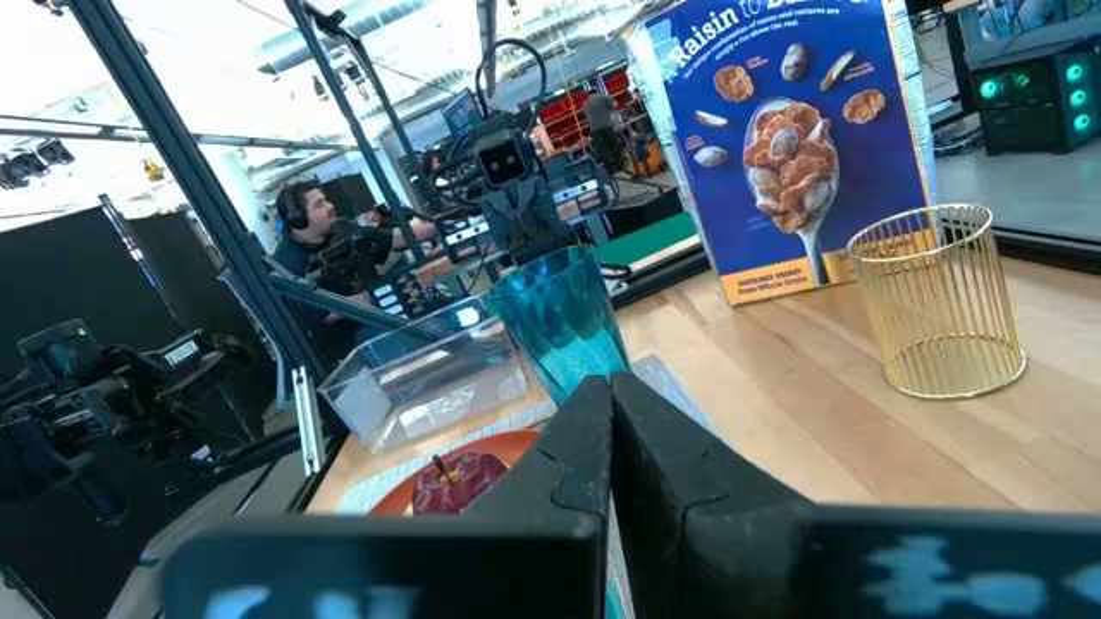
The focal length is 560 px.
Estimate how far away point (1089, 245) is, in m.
0.409
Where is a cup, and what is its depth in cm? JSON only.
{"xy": [553, 303], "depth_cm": 41.7}
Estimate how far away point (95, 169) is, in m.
3.654
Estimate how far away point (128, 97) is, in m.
0.659
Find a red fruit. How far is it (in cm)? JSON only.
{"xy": [449, 490], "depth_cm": 33.4}
